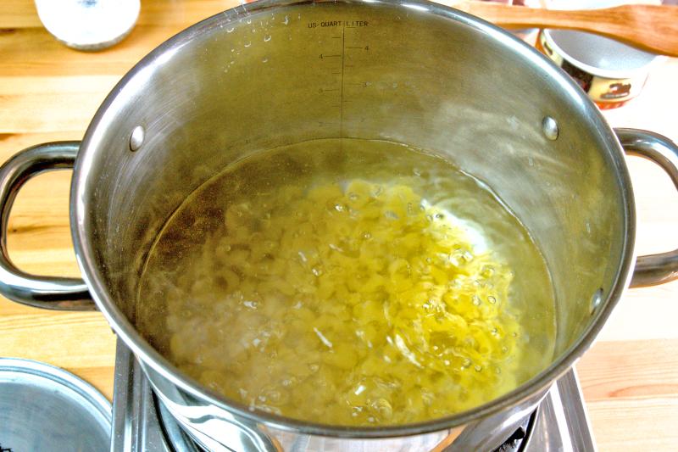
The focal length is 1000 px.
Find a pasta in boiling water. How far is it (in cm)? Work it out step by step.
Pixel: (348, 287)
Edge pixels: (145, 274), (552, 304)
Apparent size = √((552 − 145)² + (304 − 274)²) = 408 px
Real size ≈ 23.0 cm
Depth = focal length × real size ÷ apparent size = 1000 × 23.0 ÷ 408 = 56.4 cm
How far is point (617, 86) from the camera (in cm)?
64.2
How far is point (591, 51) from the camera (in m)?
0.695
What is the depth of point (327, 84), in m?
0.589
